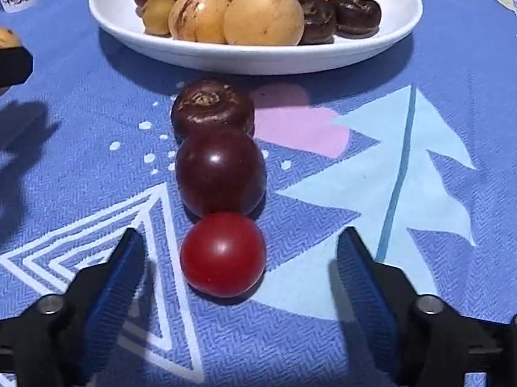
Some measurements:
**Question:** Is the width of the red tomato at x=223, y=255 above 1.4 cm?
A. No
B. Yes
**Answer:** B

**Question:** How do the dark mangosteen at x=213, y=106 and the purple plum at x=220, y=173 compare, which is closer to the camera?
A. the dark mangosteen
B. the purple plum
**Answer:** B

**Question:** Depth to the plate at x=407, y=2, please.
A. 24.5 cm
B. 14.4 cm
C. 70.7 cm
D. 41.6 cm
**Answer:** A

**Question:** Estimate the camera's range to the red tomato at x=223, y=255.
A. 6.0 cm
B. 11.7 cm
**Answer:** B

